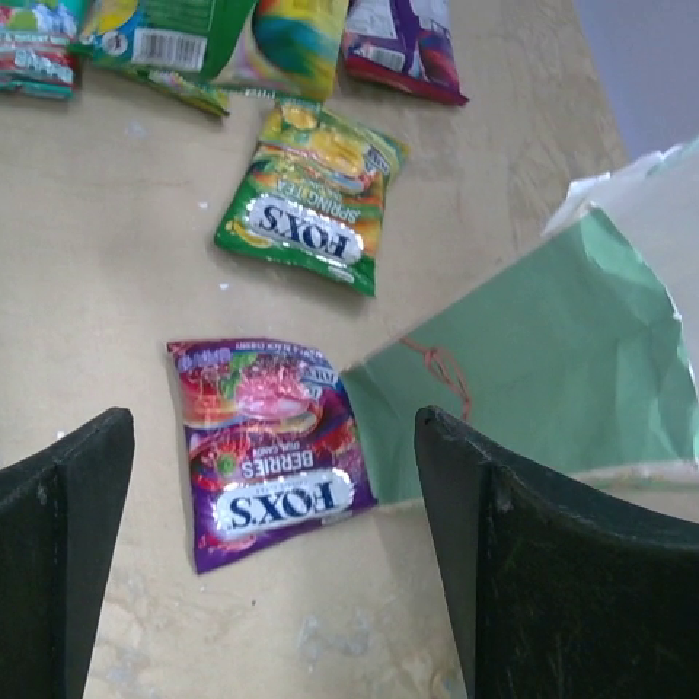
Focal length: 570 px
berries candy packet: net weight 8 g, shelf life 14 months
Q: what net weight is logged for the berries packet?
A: 8 g
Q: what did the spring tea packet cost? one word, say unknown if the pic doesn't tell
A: Unknown
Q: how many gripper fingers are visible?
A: Two fingers
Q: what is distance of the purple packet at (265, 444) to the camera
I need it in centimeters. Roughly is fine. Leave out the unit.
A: 40
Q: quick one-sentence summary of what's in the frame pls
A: Dark gripper fingers over a tan surface with colourful Fox's candy packets and an open paper bag with a green inside on the right.
